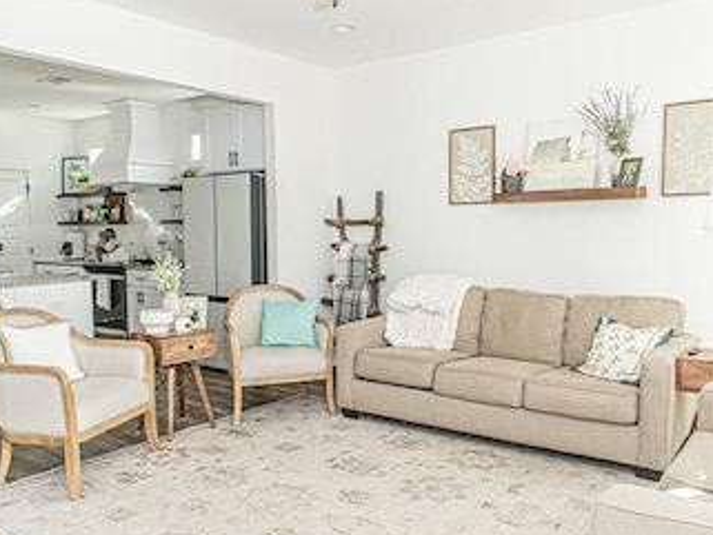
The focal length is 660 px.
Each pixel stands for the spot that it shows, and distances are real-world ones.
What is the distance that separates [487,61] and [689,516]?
4116 millimetres

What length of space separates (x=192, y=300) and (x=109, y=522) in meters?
1.88

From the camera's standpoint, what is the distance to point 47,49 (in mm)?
3977

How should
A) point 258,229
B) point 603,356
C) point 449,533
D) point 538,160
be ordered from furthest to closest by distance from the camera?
point 258,229 → point 538,160 → point 603,356 → point 449,533

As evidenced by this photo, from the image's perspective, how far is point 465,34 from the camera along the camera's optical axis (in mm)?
4849

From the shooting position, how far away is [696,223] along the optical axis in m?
4.15

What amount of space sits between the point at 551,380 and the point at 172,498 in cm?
213

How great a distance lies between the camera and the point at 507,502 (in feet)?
10.2

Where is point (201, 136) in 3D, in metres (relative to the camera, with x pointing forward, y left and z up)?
(6.54, 1.53, 1.29)

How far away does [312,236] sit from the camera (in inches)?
232

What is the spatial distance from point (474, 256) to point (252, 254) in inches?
77.1

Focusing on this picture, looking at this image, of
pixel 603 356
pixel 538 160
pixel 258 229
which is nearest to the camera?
pixel 603 356

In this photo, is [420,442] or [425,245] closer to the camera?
[420,442]

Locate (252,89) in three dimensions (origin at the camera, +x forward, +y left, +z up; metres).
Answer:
(5.30, 0.83, 1.41)

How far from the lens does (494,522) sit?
9.49 feet

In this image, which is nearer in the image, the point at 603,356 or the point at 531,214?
the point at 603,356

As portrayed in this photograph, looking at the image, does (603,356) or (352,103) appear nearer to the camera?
(603,356)

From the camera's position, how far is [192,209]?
621cm

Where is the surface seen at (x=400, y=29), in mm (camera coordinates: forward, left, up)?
(4737, -324, 1693)

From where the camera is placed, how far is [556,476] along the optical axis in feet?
11.3

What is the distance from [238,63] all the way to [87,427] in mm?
3056

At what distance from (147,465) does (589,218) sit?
130 inches

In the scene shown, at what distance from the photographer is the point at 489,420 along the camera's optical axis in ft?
12.7
